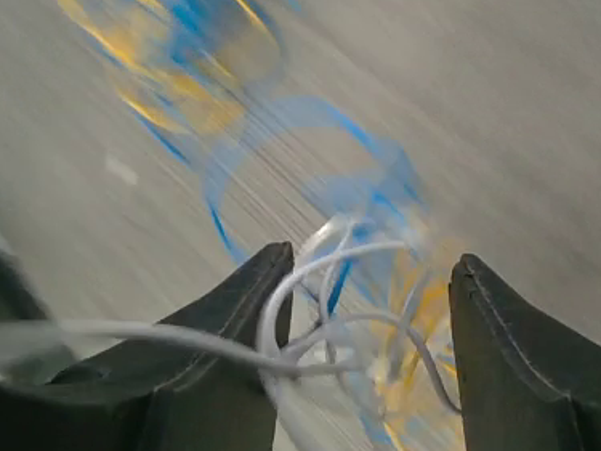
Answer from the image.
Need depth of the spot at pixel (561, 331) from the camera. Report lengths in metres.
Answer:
0.09m
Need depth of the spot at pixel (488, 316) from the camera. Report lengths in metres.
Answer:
0.10m
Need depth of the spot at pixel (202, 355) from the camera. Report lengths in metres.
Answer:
0.09m
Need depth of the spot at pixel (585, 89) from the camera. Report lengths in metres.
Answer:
0.22m
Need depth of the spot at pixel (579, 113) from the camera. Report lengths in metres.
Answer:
0.22m
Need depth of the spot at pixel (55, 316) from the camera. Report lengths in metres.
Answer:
0.39m
